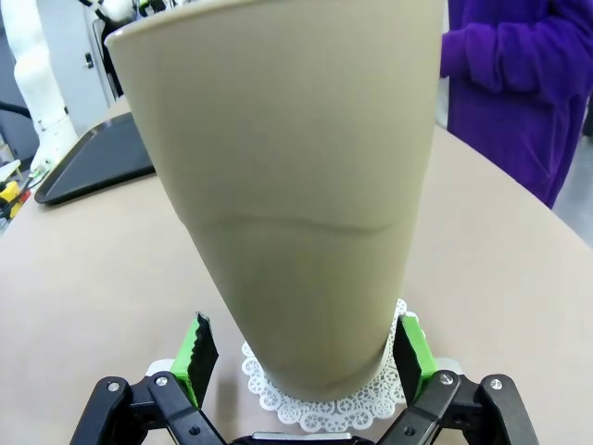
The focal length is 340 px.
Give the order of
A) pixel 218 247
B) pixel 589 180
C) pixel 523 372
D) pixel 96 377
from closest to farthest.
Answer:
pixel 218 247 → pixel 523 372 → pixel 96 377 → pixel 589 180

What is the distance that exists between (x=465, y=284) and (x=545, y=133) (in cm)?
40.7

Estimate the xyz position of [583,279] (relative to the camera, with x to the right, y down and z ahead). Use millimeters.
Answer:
(191, 33, 170)

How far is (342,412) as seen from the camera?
0.139 metres

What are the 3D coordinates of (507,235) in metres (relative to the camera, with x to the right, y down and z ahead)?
(0.150, 0.004, 0.215)

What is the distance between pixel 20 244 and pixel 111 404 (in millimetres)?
356

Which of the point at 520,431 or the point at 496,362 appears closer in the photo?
the point at 520,431

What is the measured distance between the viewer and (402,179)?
6.8 cm

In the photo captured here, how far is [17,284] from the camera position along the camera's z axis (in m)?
0.241

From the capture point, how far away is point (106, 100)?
3.403 meters

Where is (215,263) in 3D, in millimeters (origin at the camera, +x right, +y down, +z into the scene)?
(-22, 8, 83)

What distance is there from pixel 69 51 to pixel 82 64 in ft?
0.807

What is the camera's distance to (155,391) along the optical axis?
84 millimetres

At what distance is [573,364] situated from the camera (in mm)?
128

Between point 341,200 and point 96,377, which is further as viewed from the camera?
point 96,377

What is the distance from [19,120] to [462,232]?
5.290 metres

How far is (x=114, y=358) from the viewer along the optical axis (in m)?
0.174

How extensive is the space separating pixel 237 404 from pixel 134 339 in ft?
0.273

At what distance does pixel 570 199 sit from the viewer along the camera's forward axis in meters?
1.739

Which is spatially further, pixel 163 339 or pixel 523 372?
pixel 163 339

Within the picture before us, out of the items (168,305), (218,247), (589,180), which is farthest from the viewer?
(589,180)

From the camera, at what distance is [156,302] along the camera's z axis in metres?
0.208

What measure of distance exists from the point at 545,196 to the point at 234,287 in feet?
1.982
